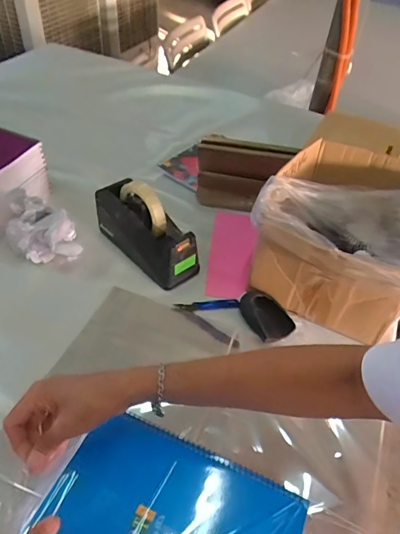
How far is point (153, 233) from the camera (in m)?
0.687
